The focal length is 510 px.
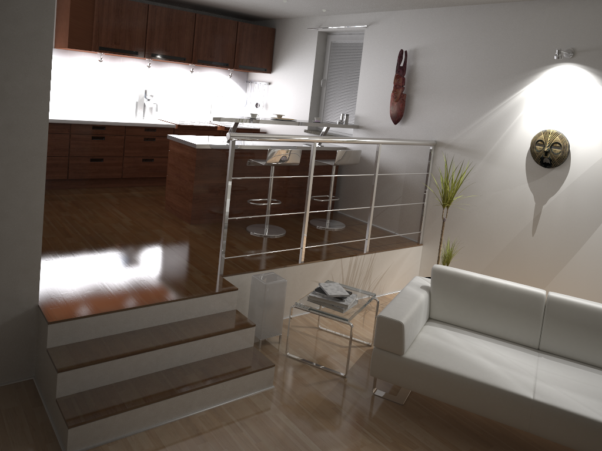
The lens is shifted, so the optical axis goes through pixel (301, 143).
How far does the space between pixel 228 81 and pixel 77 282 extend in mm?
4655

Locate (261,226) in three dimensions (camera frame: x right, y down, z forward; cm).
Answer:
(-39, 82, 510)

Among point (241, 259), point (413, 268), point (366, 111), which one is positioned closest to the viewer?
point (241, 259)

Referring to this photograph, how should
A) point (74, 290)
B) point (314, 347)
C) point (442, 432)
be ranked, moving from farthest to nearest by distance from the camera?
point (314, 347) → point (74, 290) → point (442, 432)

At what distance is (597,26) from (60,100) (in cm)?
569

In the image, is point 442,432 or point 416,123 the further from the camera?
point 416,123

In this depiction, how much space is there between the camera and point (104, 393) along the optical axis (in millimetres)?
2724

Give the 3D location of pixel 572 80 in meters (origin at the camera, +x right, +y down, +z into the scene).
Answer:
(2.13, -0.49, 4.05)

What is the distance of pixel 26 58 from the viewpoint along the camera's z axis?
109 inches

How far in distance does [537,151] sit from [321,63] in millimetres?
3138

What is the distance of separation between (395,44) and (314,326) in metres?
3.02

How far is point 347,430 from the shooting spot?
287 cm

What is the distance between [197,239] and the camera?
14.8 ft

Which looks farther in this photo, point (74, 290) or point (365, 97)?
point (365, 97)

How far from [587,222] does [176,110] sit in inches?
205

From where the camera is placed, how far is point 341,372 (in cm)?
346

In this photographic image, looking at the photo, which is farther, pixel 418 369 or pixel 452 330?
pixel 452 330

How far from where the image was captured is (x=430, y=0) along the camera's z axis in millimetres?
4760

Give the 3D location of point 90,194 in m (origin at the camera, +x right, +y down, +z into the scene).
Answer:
(-2.35, 0.57, 5.73)

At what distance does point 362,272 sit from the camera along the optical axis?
4675mm

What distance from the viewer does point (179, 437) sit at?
2.67 metres

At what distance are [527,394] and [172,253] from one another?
8.74 feet

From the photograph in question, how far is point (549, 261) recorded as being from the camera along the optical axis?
4162 mm
